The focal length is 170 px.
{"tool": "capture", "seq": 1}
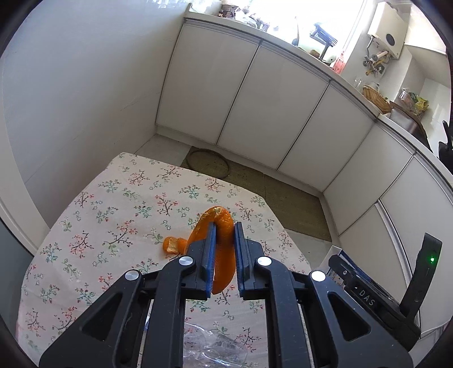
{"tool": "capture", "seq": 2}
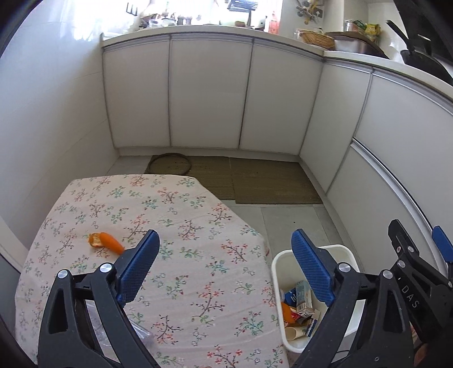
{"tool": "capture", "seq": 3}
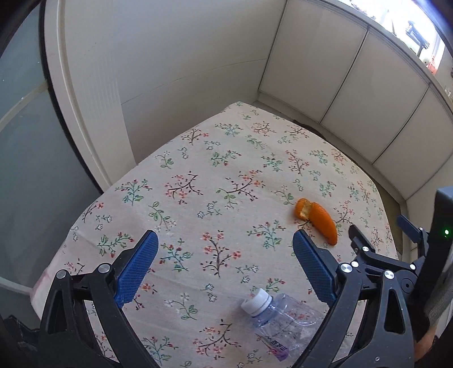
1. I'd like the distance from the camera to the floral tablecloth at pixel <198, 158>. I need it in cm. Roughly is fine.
29 centimeters
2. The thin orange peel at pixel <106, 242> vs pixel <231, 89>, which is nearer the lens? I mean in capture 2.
the thin orange peel at pixel <106, 242>
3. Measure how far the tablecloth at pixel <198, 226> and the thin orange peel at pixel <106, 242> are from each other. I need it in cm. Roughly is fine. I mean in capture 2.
21 centimeters
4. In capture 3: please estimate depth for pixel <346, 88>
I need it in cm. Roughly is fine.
60 centimeters
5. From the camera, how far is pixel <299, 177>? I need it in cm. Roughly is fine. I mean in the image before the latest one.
102 centimeters
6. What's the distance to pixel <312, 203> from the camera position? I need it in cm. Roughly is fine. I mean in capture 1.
110 centimeters
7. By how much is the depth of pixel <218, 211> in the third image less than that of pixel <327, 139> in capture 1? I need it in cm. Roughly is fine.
63 centimeters
